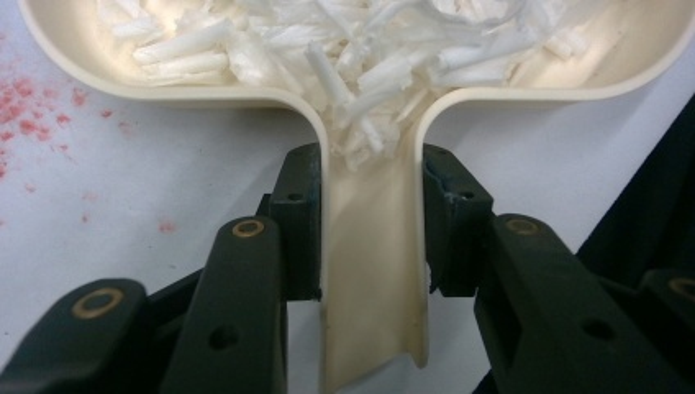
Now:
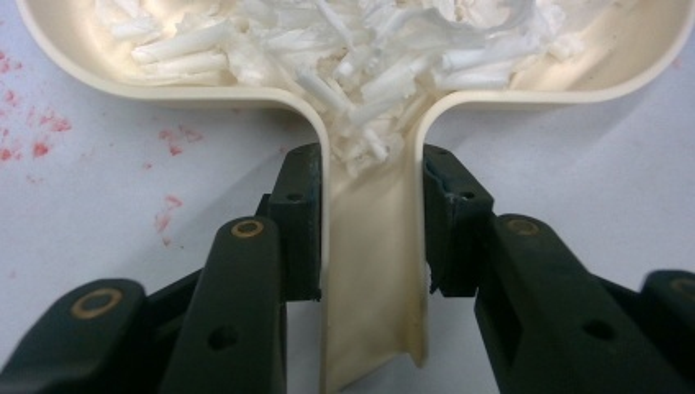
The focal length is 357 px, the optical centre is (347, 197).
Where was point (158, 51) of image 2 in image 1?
moved
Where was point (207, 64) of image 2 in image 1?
moved
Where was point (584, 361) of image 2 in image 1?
on the gripper
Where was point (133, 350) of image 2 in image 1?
on the gripper
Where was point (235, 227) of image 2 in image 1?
on the gripper
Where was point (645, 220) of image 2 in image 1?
hidden
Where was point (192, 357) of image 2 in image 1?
on the gripper
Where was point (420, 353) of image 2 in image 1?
on the gripper
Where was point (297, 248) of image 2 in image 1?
on the gripper
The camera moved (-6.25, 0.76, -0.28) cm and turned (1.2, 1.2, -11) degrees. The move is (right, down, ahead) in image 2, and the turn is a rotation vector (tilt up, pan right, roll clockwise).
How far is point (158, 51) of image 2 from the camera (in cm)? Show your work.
In image 1: it moved, so can't triangulate
Estimated depth ≈ 9.5 cm
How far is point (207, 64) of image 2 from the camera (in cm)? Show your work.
In image 1: it moved, so can't triangulate
Estimated depth ≈ 9.6 cm
